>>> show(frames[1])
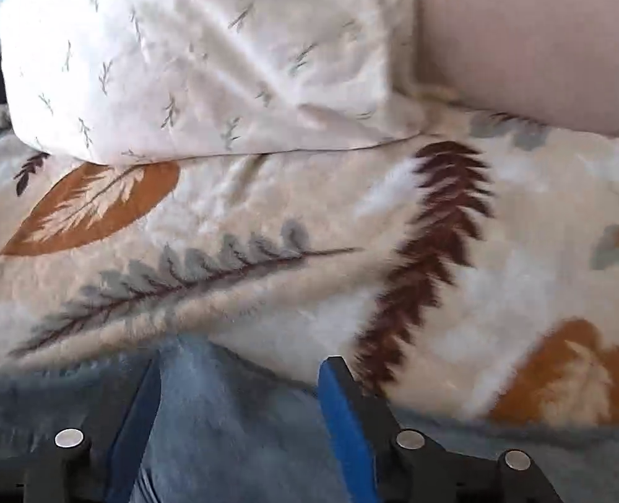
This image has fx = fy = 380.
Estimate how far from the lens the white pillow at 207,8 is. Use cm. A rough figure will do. 20 cm, roughly.
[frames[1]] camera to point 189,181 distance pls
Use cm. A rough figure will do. About 27 cm.
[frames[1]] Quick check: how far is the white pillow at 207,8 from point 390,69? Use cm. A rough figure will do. Roughly 12 cm in a straight line.
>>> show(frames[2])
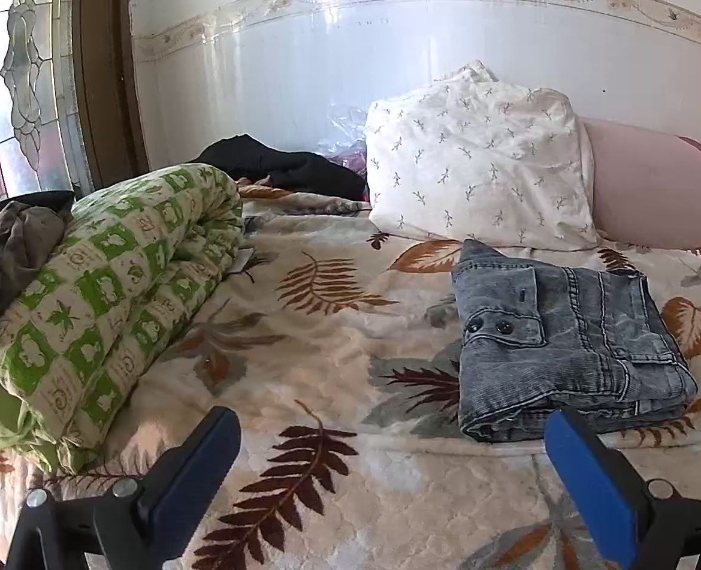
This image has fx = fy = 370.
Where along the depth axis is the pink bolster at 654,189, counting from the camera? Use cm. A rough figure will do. Around 49 cm.
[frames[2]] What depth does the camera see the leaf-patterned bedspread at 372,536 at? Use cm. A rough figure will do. 19 cm, roughly.
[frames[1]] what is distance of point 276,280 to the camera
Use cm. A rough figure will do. Point 276,280 sits about 21 cm away.
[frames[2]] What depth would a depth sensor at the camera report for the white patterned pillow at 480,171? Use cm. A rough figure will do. 50 cm.
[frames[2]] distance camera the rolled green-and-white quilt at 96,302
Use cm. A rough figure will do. 25 cm from the camera.
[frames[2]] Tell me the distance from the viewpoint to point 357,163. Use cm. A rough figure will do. 68 cm, roughly.
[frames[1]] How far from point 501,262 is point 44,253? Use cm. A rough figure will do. My estimate is 32 cm.
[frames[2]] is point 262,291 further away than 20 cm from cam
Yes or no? Yes
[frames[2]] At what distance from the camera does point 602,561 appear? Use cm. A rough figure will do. Close to 14 cm.
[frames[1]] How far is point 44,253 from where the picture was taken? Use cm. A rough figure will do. I'd say 24 cm.
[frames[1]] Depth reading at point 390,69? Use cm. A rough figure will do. Close to 23 cm.
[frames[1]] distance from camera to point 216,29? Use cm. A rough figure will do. 21 cm, roughly.
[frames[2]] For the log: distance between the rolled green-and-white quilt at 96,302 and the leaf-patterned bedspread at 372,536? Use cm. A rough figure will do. I get 27 cm.
